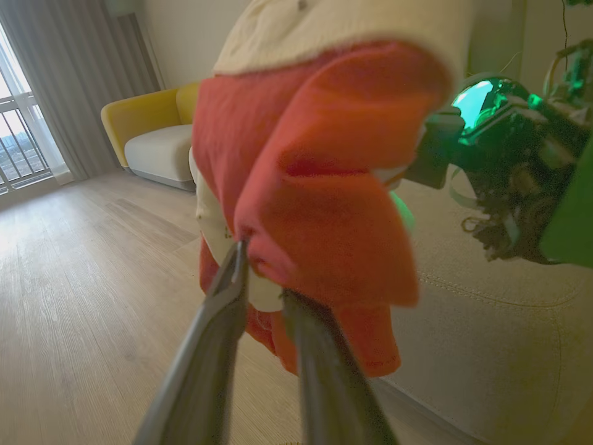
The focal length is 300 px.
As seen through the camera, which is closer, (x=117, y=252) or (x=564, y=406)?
(x=564, y=406)

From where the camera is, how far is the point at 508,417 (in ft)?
1.272

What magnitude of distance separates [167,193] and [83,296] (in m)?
1.027

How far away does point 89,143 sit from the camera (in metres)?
2.935

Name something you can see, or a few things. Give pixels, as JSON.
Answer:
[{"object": "yellow armchair", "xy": [149, 126]}]

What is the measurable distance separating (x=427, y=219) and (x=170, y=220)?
1.422 metres

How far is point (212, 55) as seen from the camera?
7.927 feet

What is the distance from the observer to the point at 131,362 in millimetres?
788

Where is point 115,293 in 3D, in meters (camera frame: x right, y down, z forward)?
(-0.679, 0.267, 1.085)

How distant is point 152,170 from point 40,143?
5.604 ft

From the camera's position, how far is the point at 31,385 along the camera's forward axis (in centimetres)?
76.2

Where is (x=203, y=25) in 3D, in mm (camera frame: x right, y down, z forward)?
(-755, -1605, 2334)

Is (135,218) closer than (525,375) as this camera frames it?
No

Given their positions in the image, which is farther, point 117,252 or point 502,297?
point 117,252

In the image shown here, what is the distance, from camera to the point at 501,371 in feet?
1.201

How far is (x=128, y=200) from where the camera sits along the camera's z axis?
2.025 metres

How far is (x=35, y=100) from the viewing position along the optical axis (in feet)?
8.411

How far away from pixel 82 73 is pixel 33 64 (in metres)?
0.403
